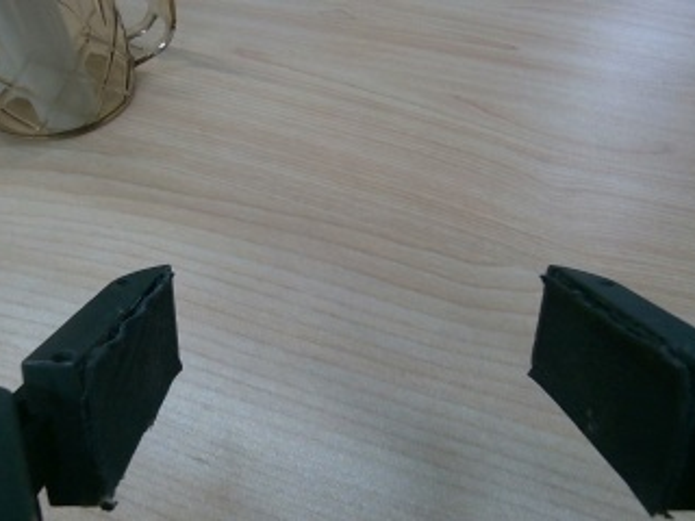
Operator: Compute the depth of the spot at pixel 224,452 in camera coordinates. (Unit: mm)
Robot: 128 mm
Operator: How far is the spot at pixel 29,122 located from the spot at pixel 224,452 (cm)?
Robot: 15.4 cm
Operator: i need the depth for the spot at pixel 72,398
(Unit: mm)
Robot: 59 mm
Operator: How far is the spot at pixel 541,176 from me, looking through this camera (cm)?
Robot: 20.3 cm
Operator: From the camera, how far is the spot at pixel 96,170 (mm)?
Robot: 187 mm
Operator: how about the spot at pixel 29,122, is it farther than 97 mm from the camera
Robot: yes
